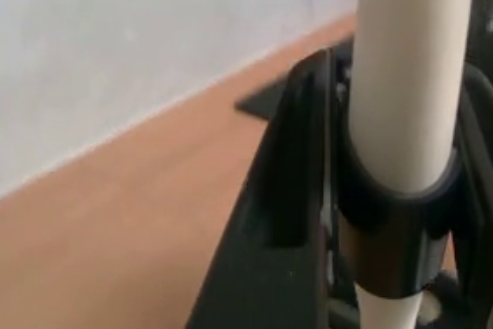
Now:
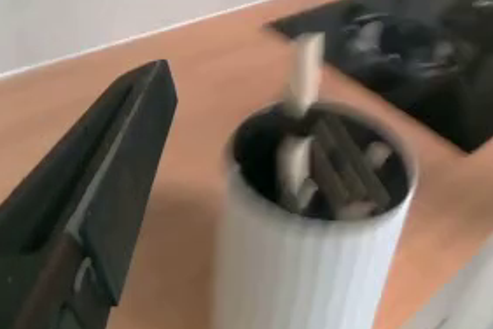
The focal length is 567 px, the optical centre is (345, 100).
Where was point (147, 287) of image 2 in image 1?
out of view
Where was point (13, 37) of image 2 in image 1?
out of view
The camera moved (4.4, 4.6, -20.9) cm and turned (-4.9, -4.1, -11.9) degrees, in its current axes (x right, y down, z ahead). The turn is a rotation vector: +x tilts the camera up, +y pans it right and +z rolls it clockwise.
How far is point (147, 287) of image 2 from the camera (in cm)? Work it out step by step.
In image 1: out of view, so can't triangulate
Estimated depth ≈ 50.6 cm
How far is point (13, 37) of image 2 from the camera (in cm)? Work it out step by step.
In image 1: out of view, so can't triangulate
Estimated depth ≈ 70.8 cm
